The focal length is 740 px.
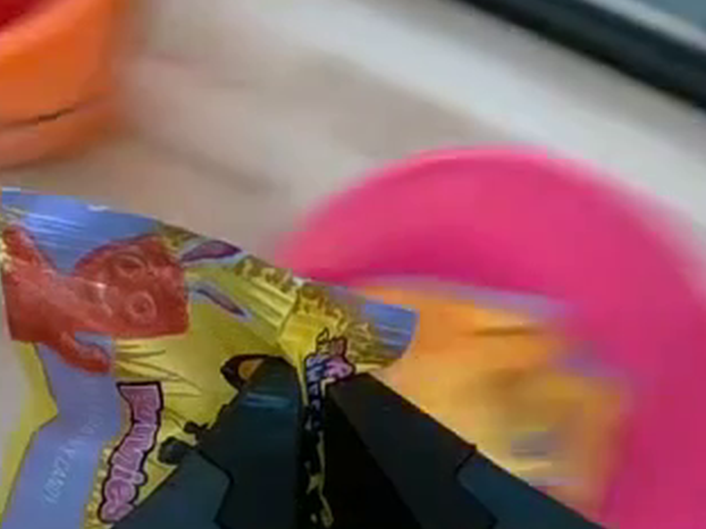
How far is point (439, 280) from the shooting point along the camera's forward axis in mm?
279

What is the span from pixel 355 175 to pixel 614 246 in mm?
134

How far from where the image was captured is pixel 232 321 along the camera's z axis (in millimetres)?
110

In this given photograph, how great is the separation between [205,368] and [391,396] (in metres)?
0.033

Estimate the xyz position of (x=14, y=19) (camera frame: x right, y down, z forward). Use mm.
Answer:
(-140, -101, 289)

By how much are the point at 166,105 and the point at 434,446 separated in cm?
29.5

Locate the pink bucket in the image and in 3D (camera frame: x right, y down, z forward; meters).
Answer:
(598,323), at (0.083, 0.020, 0.268)

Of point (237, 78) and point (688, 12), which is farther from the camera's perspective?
point (688, 12)

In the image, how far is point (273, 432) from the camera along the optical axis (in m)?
0.079

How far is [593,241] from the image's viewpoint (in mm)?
248

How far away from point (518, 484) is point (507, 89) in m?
0.319

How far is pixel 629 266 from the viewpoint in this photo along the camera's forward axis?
0.807ft

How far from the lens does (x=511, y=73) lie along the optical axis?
370mm

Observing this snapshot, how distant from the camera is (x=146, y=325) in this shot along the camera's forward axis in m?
0.110

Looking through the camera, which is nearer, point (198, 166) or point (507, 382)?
point (507, 382)

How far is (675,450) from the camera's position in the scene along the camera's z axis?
24.0cm

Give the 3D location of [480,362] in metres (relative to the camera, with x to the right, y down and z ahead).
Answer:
(0.043, 0.034, 0.267)
